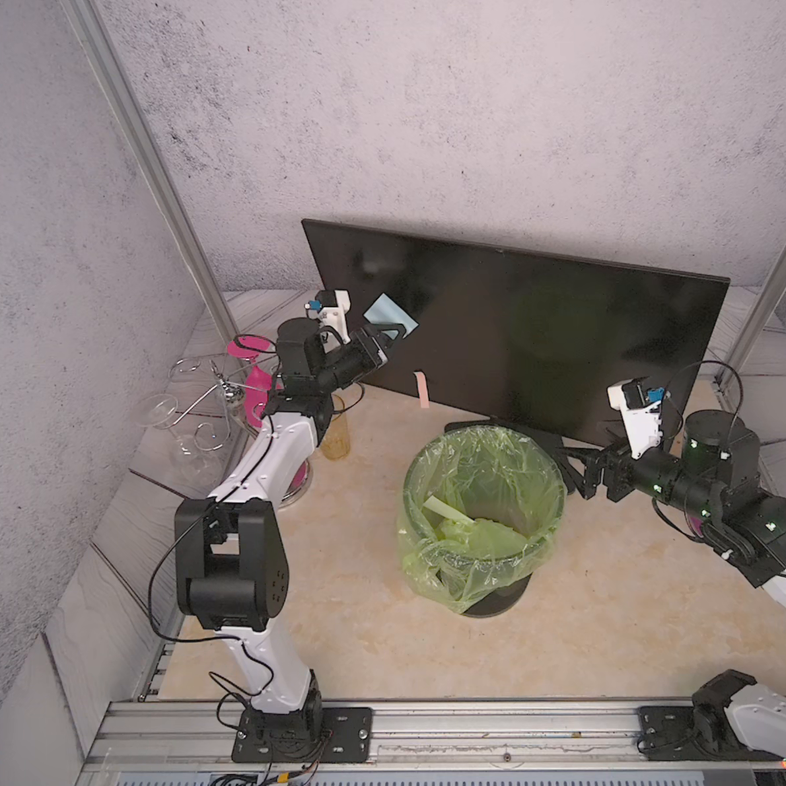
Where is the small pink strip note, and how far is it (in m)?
(423, 393), 0.931 m
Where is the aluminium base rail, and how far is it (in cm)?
(360, 736), 74.2 cm
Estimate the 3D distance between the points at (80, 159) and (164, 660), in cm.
78.9
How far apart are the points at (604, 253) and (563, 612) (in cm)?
69.4
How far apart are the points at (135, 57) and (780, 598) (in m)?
1.11
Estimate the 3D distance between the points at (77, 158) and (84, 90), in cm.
11.1
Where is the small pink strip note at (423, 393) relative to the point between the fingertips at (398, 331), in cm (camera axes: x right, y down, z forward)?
3.7, 10.2, 8.1
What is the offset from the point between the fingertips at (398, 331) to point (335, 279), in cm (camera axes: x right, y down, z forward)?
-10.6, -8.6, -0.5
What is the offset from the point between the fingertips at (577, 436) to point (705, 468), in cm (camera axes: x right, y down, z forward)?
9.1, 2.5, -17.7
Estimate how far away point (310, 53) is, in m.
0.76
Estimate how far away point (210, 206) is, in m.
0.94
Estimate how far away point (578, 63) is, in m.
0.77
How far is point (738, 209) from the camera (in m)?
0.94
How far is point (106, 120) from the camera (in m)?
0.78
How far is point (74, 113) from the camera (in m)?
0.71
